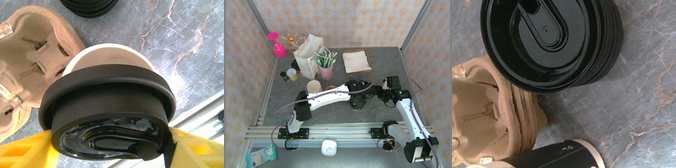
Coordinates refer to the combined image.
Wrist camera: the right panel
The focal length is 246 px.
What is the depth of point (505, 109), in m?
0.209
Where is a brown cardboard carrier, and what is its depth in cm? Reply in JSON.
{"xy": [460, 114], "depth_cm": 25.9}
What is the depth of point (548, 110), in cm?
27.6
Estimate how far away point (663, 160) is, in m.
0.216
